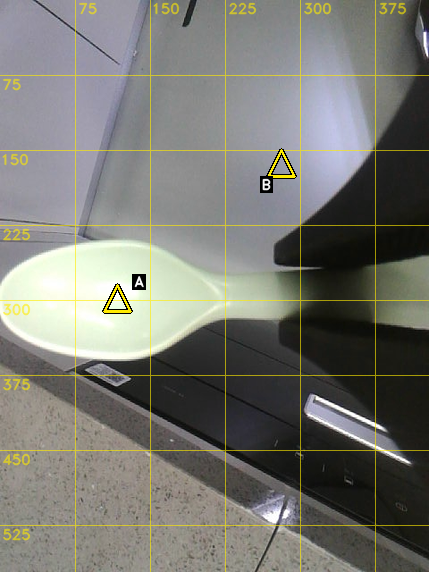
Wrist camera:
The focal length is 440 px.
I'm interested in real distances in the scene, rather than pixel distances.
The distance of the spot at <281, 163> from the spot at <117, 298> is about 1021 mm.
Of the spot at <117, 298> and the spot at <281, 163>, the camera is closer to the spot at <117, 298>.
